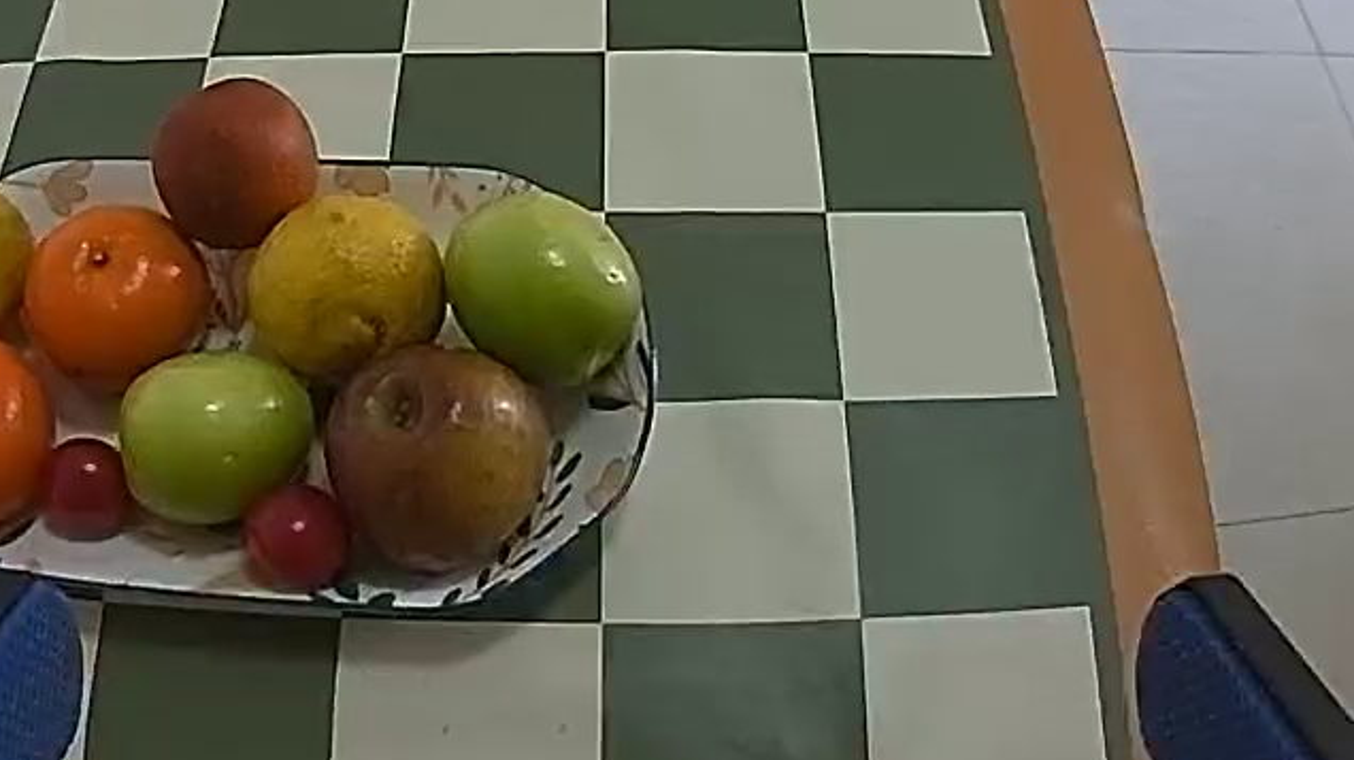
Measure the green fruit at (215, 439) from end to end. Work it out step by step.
Real span ≈ 5.0 cm
Endpoints: (215, 352), (215, 524)
Span in the image = 524 − 352 = 172 px
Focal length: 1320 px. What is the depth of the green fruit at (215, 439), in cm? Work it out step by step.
Depth = focal length × real span / span in the image = 1320 × 5.0 / 172 = 38.4 cm
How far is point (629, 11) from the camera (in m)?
0.51
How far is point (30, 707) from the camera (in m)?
0.10
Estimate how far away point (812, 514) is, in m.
0.40
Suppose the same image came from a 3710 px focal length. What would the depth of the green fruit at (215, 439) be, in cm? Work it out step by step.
Depth = focal length × real span / span in the image = 3710 × 5.0 / 172 = 107.8 cm
